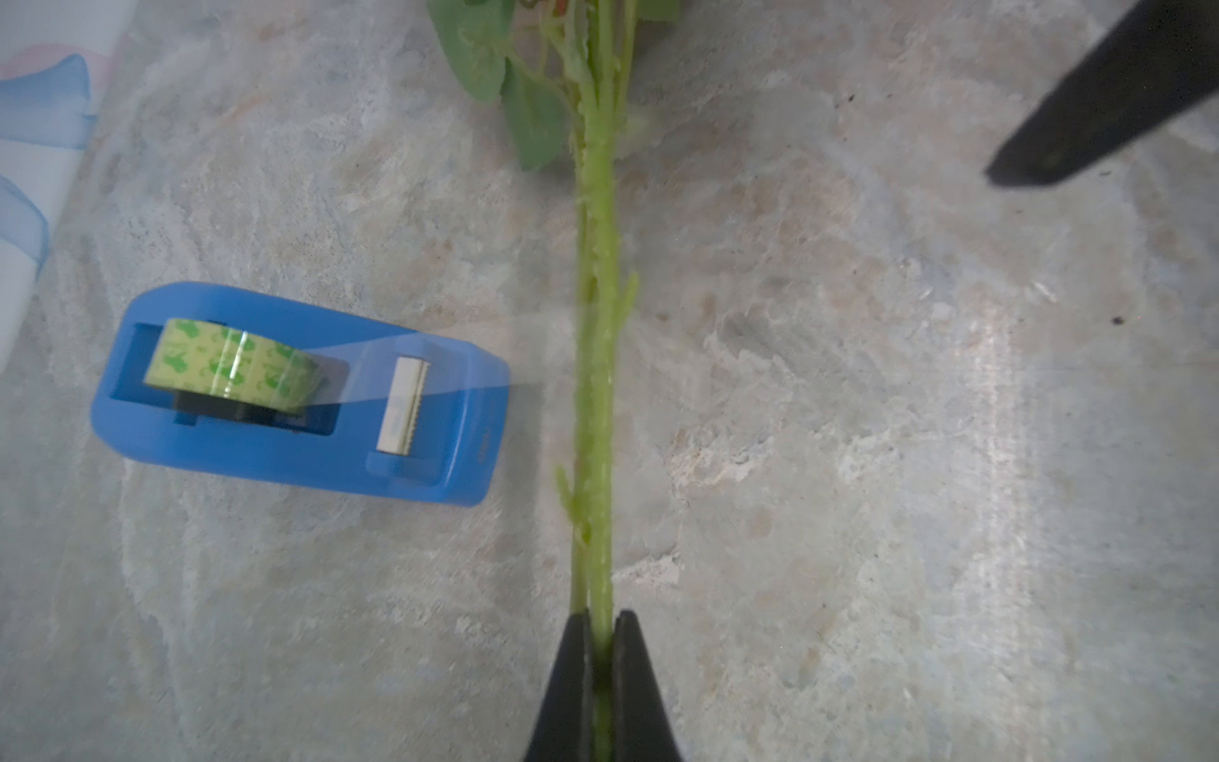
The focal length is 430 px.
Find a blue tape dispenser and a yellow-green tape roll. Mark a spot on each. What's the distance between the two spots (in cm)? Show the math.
Blue tape dispenser: pixel (294, 430), depth: about 12.9 cm
Yellow-green tape roll: pixel (209, 358), depth: about 11.5 cm
Gap in the image plane: about 2.3 cm
Depth gap = 12.9 - 11.5 = 1.4 cm
Straight-line distance = sqrt(gap in the image plane^2 + depth gap^2) = sqrt(2.3^2 + 1.4^2) = 2.7 cm
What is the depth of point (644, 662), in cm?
7.6
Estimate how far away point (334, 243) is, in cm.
18.6
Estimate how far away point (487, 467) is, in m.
0.146
